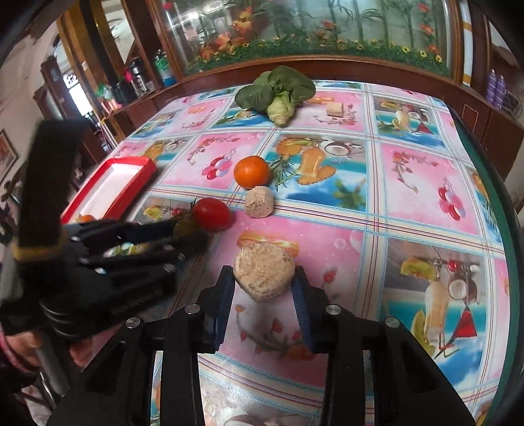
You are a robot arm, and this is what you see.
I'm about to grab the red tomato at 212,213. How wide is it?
about 35 mm
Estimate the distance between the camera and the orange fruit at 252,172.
about 187 mm
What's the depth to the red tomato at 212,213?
about 168 mm
